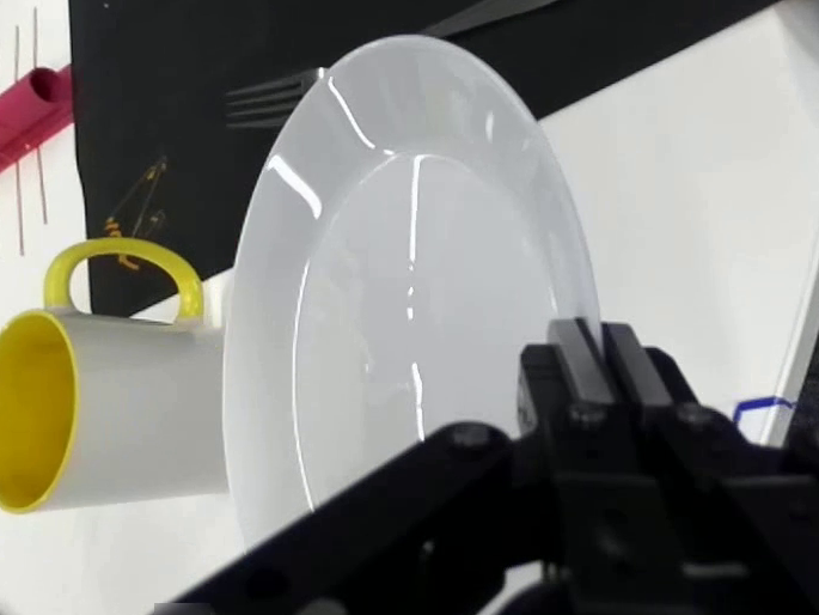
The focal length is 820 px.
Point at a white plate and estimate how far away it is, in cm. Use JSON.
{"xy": [410, 269], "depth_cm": 24.7}
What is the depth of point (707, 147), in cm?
27.7
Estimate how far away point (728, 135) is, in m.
0.273
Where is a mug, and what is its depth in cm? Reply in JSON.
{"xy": [96, 419], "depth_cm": 31.2}
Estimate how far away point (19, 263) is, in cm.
54.3
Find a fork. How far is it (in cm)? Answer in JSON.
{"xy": [261, 105], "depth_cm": 40.3}
